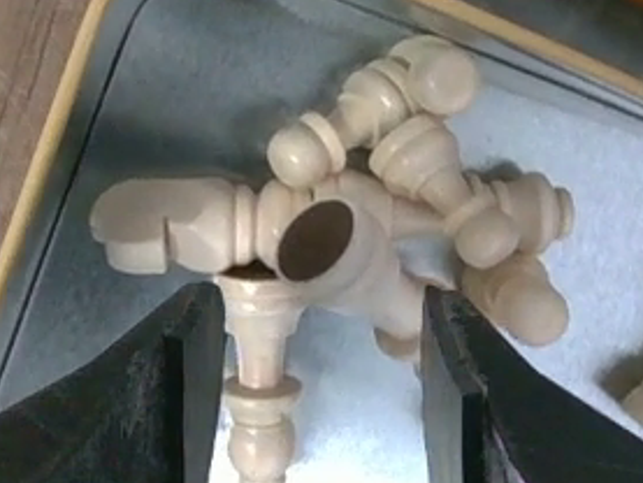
Q1. depth from camera for the point at (x=391, y=121)
Use a full sentence.
A1. Along the camera's viewing axis, the point at (x=391, y=121) is 17.5 cm out.

Q2. Report the depth value at the point at (x=421, y=238). Use a full sentence.
A2. The distance between the lens and the point at (x=421, y=238) is 18.1 cm.

Q3. The point at (x=221, y=238) — depth? Use a full sentence.
A3. In camera coordinates, the point at (x=221, y=238) has a depth of 17.6 cm.

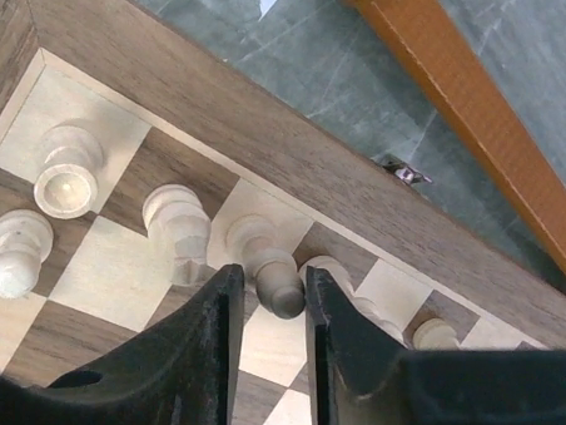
Q4. depth from camera for the point at (x=468, y=69)
Use a full sentence.
A4. Along the camera's viewing axis, the point at (x=468, y=69) is 18.1 cm out.

Q5. Report the depth value at the point at (x=408, y=178). Use a full sentence.
A5. The distance between the lens and the point at (x=408, y=178) is 19.7 cm.

Q6. The point at (x=504, y=332) — depth? Use a full sentence.
A6. In camera coordinates, the point at (x=504, y=332) has a depth of 23.2 cm.

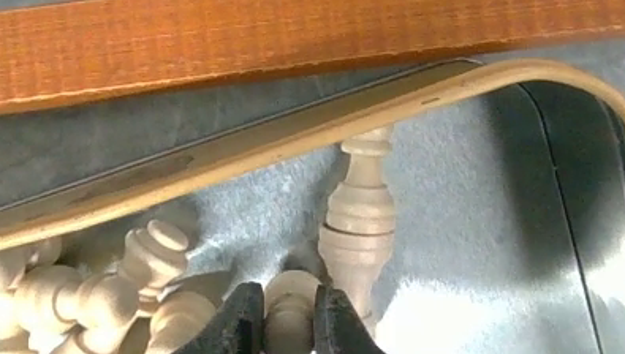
Q7. depth from camera for the point at (x=41, y=242)
Use a full sentence.
A7. Along the camera's viewing axis, the point at (x=41, y=242) is 15.4 cm out.

Q8. Report the depth value at the point at (x=212, y=215). Use a full sentence.
A8. The distance between the lens and the point at (x=212, y=215) is 16.9 cm.

Q9. The point at (x=89, y=59) — depth? Use a full sentence.
A9. In camera coordinates, the point at (x=89, y=59) has a depth of 14.2 cm.

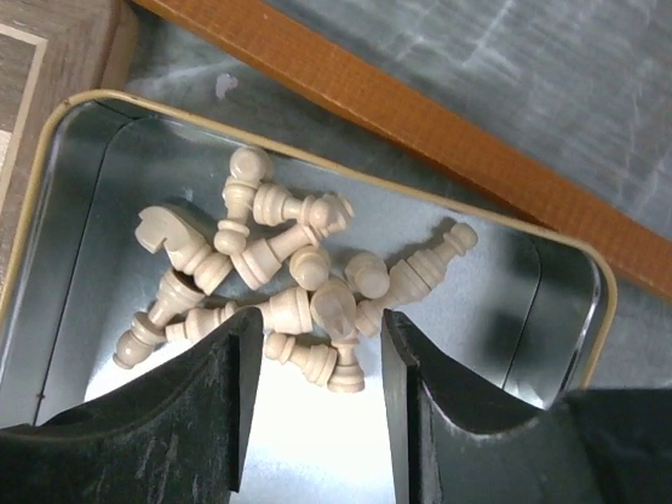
Q10. depth from camera for the point at (x=299, y=343)
Use a full sentence.
A10. Along the camera's viewing axis, the point at (x=299, y=343) is 20.9 cm out.

Q11. Report the depth value at the point at (x=563, y=96). Use a full sentence.
A11. The distance between the lens and the point at (x=563, y=96) is 21.5 cm.

Q12. The point at (x=369, y=376) — depth? Use a full sentence.
A12. In camera coordinates, the point at (x=369, y=376) has a depth of 22.1 cm.

